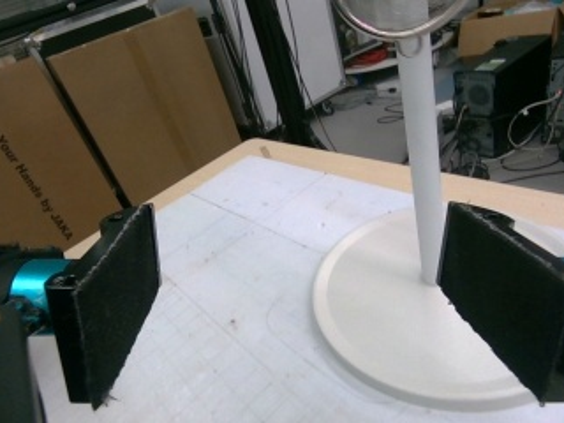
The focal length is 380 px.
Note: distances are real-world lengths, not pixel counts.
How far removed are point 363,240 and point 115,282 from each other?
0.331 meters

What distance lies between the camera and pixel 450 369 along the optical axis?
25.5cm

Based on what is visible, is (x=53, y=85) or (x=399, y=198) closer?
(x=399, y=198)

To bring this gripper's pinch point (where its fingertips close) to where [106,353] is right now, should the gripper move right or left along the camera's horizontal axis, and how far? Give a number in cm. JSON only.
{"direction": "left", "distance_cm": 3.6}

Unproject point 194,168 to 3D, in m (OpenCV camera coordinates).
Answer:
(-0.505, -0.249, 2.189)

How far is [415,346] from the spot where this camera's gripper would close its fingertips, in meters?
0.206

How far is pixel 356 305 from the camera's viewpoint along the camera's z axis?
32.1cm

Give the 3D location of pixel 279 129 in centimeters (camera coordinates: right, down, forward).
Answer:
(-1.8, -46.3, 216.9)

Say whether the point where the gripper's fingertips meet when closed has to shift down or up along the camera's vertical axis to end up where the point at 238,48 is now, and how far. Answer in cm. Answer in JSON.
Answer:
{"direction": "up", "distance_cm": 60.2}

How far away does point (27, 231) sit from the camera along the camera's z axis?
5.777 feet

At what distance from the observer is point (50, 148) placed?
1722 mm

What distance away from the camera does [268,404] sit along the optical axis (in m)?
0.283

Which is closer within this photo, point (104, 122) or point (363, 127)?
point (104, 122)

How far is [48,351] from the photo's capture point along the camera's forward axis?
40.2 centimetres

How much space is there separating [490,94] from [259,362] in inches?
57.11

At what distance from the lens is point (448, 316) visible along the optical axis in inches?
11.32

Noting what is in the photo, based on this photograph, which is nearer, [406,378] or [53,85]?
[406,378]

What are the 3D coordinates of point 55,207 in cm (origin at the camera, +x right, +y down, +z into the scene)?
(-111.0, -2.2, 180.7)

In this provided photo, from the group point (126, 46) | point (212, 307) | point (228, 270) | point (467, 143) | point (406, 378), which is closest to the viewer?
point (406, 378)

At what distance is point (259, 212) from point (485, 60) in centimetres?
136.5

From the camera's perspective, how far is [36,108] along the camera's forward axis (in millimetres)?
1645

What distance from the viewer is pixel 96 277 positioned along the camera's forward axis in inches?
2.69

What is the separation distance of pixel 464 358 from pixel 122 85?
6.388ft

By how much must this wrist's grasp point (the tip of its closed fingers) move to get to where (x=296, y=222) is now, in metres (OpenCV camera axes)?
(0.015, 0.007, 0.353)

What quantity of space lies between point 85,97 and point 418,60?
188.7 centimetres

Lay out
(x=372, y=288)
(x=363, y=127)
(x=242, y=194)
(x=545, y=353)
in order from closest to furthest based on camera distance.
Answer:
(x=545, y=353) < (x=372, y=288) < (x=242, y=194) < (x=363, y=127)

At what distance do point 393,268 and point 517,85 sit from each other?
1439 mm
